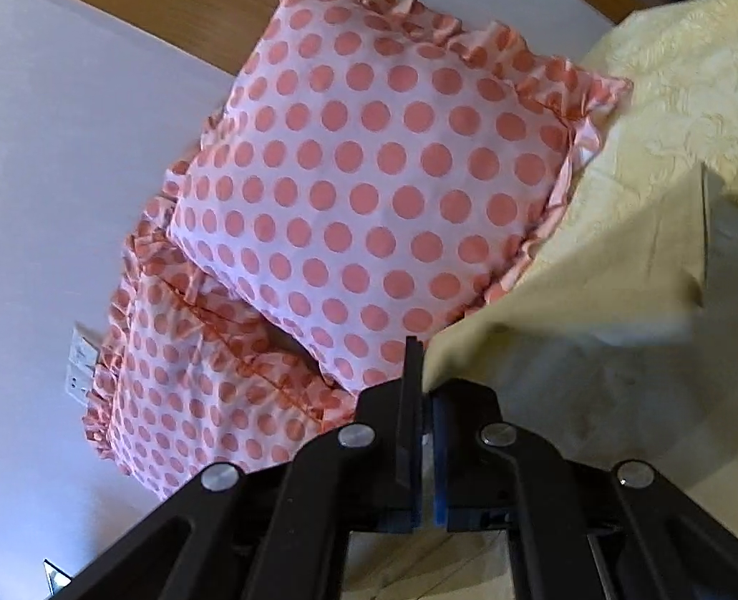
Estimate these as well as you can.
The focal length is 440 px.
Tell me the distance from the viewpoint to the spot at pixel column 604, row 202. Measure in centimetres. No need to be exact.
~27 centimetres
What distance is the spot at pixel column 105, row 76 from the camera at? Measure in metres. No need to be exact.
~0.52 metres
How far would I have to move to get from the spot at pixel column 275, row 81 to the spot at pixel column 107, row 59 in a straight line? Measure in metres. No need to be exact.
~0.36 metres
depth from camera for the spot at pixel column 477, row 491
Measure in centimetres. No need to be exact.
~7 centimetres
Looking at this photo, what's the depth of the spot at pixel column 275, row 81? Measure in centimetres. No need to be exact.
~40 centimetres
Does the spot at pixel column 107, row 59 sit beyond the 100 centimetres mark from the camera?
no
